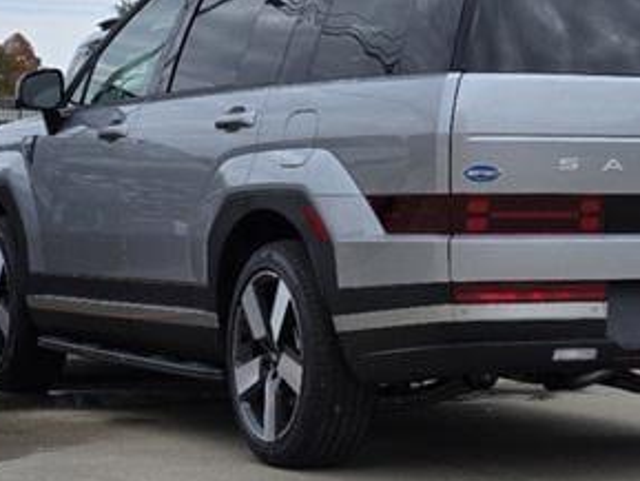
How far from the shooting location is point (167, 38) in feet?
32.9

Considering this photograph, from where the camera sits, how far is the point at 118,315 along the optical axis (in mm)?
9949

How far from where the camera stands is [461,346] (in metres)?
8.00

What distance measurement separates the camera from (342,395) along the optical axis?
8.44m

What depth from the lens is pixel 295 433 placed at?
28.0ft

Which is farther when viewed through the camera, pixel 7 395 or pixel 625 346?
pixel 7 395

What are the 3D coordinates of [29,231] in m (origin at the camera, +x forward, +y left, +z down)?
(10.78, 1.45, -0.04)

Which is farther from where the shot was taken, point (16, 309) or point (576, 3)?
point (16, 309)

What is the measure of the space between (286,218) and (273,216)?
0.80ft

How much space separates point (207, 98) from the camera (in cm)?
940

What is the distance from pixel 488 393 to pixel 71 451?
2.94 meters

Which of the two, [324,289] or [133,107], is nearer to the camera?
[324,289]

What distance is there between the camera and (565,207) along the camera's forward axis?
7.98m

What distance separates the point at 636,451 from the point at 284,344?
5.91 feet

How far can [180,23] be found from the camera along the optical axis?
9.94 meters

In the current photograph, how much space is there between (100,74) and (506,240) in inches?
130

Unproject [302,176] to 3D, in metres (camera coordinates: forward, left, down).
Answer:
(8.48, 0.07, -0.25)

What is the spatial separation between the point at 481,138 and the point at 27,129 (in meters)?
3.89

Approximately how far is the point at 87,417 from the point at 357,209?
8.66 feet

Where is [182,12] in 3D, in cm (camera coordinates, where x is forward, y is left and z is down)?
(996, 63, -105)

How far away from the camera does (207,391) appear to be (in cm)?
1143
